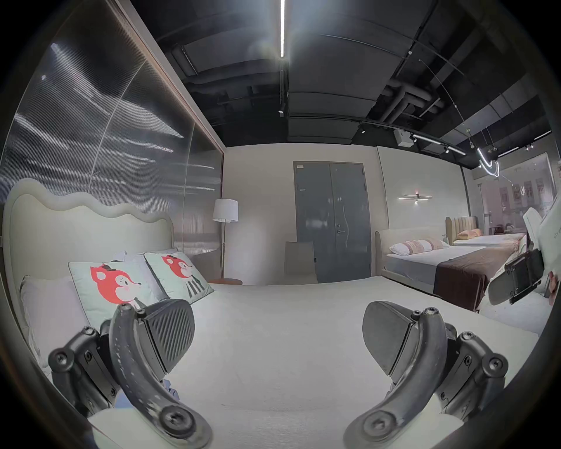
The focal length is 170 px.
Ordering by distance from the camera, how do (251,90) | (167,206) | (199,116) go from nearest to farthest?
(167,206)
(199,116)
(251,90)

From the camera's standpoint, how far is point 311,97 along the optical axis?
1.859 meters

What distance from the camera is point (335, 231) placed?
2.936 meters

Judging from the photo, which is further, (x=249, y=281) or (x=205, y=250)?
(x=249, y=281)

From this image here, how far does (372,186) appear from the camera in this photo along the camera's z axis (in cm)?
298.8

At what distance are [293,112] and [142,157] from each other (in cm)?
217.2

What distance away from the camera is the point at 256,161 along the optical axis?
3.056 meters

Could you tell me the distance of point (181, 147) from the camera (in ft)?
5.415

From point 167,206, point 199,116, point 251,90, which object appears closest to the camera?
point 167,206

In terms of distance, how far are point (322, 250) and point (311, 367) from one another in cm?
261.6

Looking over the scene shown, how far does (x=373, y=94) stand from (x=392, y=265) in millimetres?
2672

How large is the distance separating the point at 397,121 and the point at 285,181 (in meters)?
3.413

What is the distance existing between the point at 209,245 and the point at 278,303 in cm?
183.1

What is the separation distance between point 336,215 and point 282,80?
2368 mm

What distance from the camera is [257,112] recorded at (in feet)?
10.328

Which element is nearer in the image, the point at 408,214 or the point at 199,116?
the point at 199,116

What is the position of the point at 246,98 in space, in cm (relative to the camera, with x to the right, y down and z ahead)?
(-71.6, -260.9, 276.0)

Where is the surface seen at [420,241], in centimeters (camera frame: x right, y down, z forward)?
(260.4, 33.2, 237.6)

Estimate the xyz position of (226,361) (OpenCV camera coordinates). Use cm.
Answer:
(-18.0, 44.9, 40.1)

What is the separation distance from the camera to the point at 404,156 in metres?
3.015

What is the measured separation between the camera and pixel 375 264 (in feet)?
9.377

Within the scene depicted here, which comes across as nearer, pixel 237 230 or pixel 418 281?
pixel 418 281

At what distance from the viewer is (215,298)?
3.293ft
